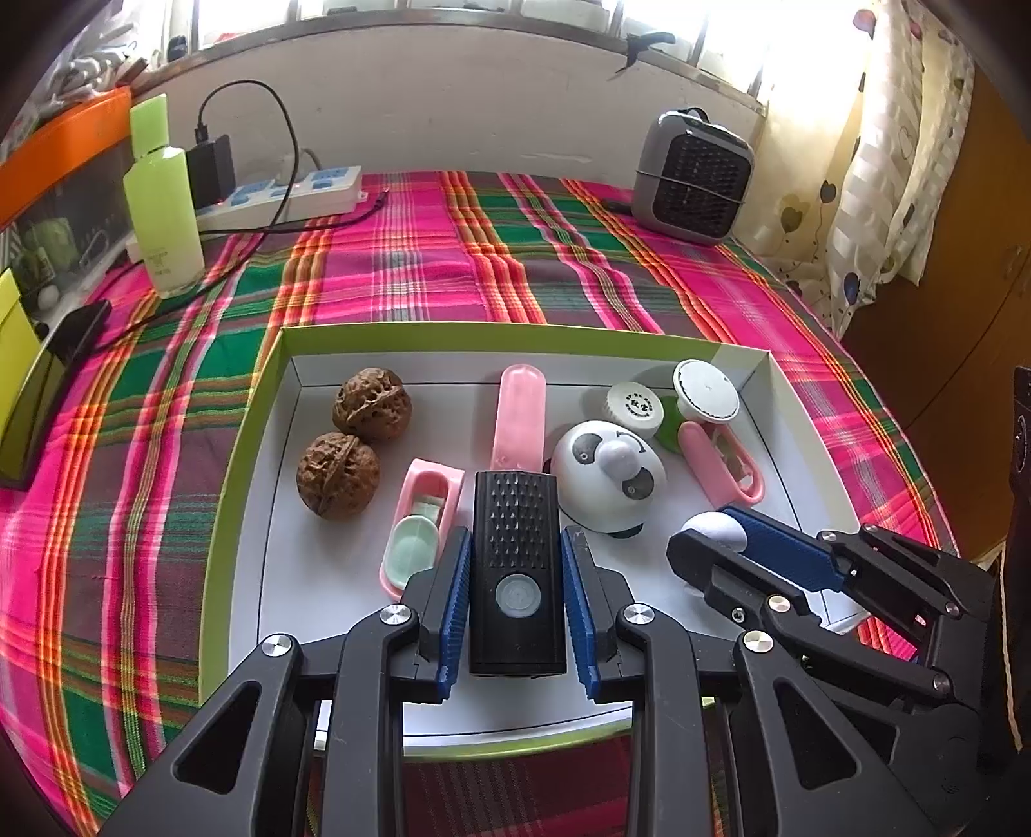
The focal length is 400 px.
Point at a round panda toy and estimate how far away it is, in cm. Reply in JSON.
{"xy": [606, 472], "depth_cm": 13.9}
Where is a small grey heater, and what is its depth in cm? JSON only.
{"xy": [696, 167], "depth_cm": 28.0}
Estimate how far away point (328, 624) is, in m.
0.110
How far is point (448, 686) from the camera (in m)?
0.069
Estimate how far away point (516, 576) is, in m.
0.107
